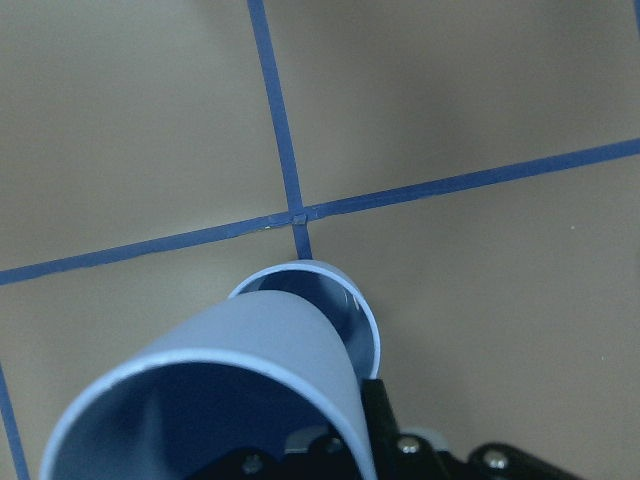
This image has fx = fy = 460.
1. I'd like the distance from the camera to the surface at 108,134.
0.318 meters from the camera.
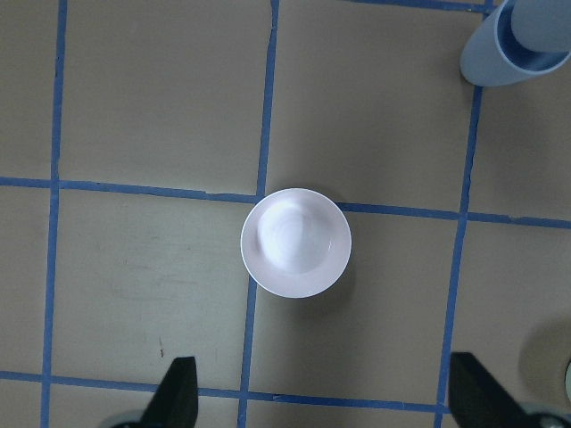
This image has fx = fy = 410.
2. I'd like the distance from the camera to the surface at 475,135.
0.481 meters from the camera.
